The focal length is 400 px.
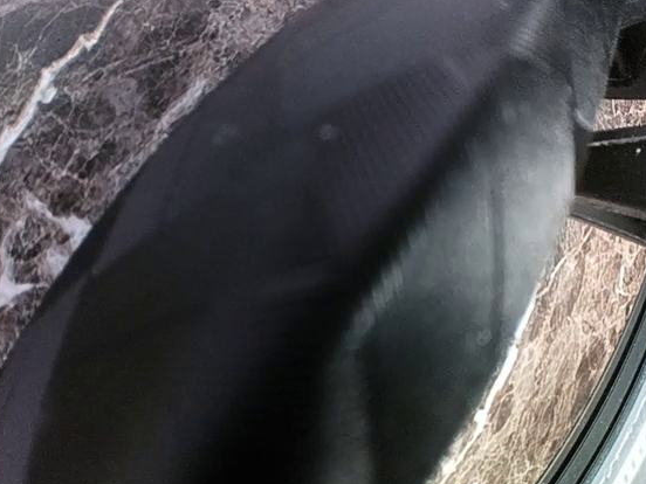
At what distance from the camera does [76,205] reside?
0.082 m

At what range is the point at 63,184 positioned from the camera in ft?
0.264

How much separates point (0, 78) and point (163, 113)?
47mm

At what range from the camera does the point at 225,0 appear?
3.77 inches

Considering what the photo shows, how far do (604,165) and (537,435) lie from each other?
13.6 centimetres

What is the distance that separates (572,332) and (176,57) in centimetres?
18.1

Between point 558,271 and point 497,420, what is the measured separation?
64mm

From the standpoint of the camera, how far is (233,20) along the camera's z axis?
0.097m

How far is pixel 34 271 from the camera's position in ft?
0.254

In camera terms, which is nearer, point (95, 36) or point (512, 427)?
point (95, 36)

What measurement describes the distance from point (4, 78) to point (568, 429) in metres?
0.249

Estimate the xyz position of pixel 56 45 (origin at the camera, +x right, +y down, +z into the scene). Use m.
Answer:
(-0.068, -0.051, 0.078)

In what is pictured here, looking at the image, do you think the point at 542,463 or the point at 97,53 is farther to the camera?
the point at 542,463

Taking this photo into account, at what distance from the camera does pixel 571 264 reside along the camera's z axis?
150 millimetres

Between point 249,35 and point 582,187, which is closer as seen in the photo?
point 582,187

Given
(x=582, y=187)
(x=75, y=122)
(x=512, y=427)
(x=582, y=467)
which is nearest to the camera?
(x=582, y=187)

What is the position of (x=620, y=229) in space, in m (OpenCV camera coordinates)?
(0.077, -0.003, 0.084)

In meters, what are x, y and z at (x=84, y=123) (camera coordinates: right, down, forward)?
(-0.057, -0.029, 0.082)

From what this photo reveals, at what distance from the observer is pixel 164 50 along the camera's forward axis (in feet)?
0.295

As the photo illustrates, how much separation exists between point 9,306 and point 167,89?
67mm

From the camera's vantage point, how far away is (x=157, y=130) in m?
0.089

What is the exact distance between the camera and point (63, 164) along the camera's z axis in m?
0.081

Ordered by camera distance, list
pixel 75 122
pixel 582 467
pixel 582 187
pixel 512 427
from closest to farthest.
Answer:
pixel 582 187, pixel 75 122, pixel 512 427, pixel 582 467
